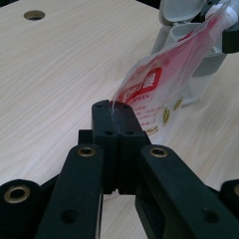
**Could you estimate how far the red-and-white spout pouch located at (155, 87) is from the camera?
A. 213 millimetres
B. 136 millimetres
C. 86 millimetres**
B

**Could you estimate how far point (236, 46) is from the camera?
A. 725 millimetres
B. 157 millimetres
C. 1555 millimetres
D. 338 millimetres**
B

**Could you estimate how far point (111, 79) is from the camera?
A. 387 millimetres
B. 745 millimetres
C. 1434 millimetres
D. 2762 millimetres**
A

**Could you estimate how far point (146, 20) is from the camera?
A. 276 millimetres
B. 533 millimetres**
B

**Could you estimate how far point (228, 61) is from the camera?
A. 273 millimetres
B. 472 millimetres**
B

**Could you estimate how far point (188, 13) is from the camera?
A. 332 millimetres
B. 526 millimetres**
A

